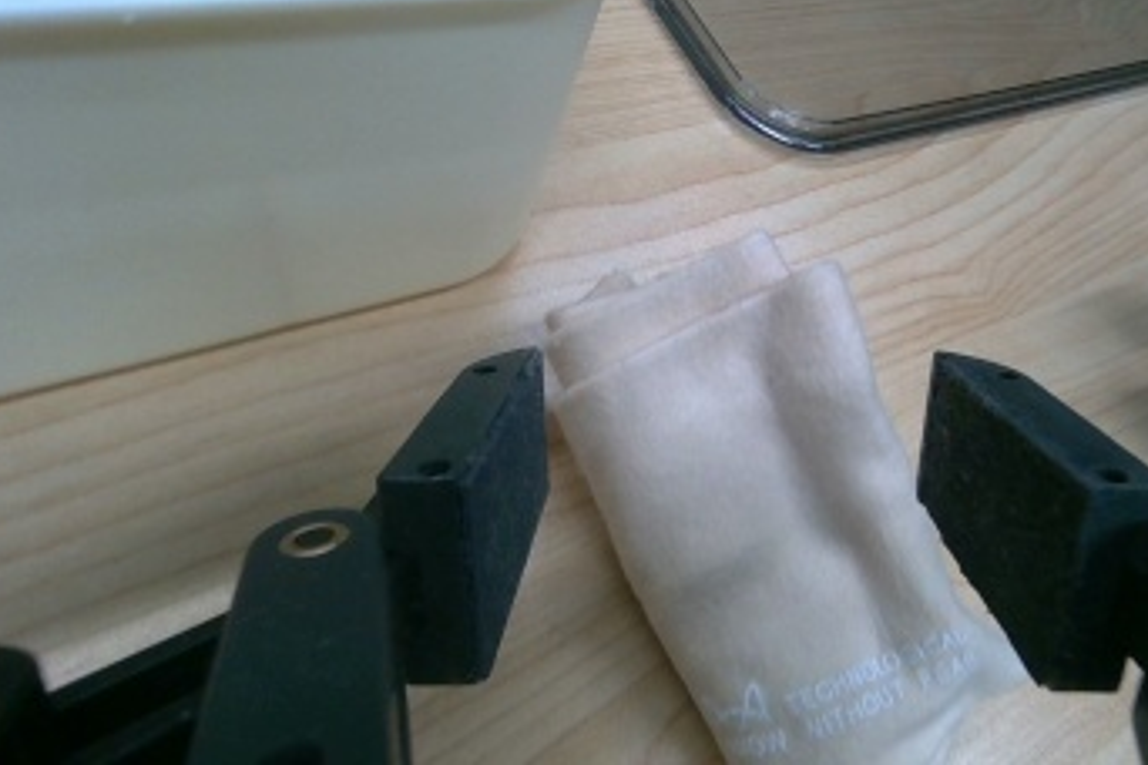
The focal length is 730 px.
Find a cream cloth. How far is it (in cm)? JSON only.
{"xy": [736, 444], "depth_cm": 13.2}
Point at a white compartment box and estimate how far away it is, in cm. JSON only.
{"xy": [256, 132], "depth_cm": 9.1}
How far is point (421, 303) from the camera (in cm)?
15.2
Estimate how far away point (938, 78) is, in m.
0.249
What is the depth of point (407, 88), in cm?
9.6
